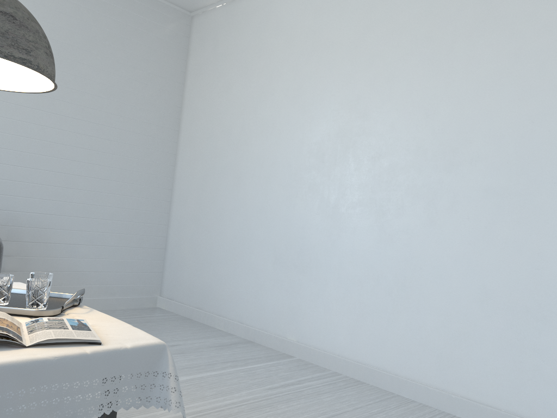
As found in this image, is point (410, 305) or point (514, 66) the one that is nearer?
point (514, 66)

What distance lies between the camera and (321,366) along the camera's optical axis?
4.13m

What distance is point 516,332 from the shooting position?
3099 millimetres

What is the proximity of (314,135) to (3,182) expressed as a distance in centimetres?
303

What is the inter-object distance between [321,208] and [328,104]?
0.94 metres

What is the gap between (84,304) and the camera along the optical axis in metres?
5.30

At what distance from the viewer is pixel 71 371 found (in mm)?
1393

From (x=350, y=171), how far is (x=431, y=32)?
4.08 ft

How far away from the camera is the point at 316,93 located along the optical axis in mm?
4477

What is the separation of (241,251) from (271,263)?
17.9 inches

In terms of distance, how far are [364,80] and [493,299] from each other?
2.05m

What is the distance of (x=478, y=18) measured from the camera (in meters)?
3.46

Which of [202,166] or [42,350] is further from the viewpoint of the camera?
[202,166]

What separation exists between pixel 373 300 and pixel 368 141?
131cm

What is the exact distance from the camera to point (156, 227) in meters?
5.90

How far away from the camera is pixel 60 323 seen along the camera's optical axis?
5.44 feet

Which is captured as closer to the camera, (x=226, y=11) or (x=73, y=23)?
(x=73, y=23)

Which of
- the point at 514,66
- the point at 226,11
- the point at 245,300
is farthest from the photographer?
the point at 226,11

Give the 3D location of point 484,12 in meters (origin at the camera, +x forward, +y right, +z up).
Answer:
(3.43, 1.47, 1.46)

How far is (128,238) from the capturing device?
5.64m

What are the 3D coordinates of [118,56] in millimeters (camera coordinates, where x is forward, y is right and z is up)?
(5414, -1792, 1811)

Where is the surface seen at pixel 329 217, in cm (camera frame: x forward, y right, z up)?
(424, 45, 0)

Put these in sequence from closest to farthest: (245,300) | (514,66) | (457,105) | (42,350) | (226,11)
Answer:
(42,350), (514,66), (457,105), (245,300), (226,11)
